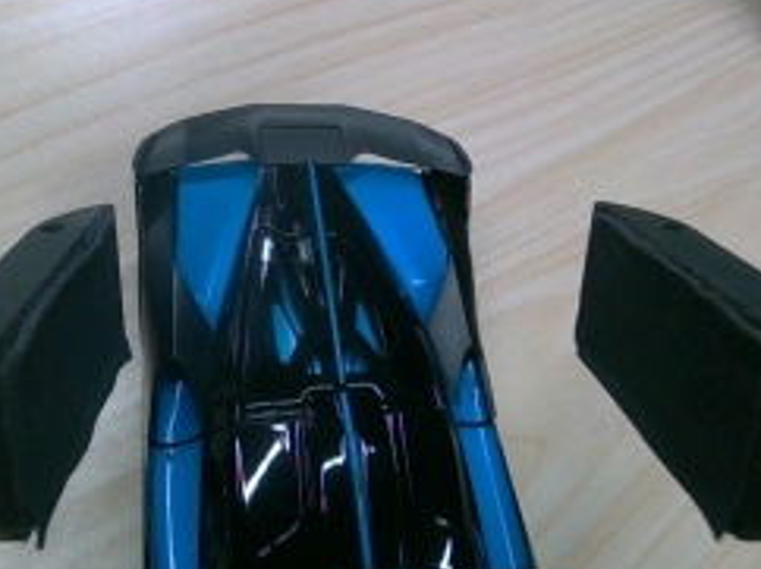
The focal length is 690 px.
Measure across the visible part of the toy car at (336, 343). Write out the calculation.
Real span ≈ 6.0 cm
Edge pixels: (146, 348), (476, 340)
Span in the image = √((476 - 146)² + (348 - 340)²) = 330 px
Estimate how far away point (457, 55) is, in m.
0.207
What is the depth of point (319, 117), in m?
0.143
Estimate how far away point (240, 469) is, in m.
0.108
